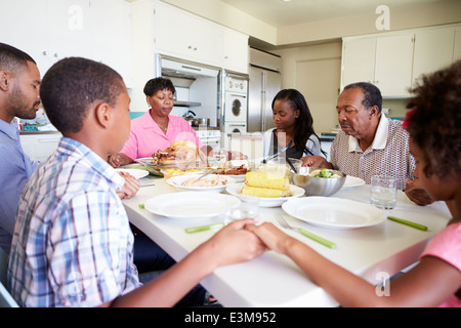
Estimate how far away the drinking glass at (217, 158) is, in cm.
193.4
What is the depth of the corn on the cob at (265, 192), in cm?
109.3
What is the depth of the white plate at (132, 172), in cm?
159.7
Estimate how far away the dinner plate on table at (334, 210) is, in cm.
98.0
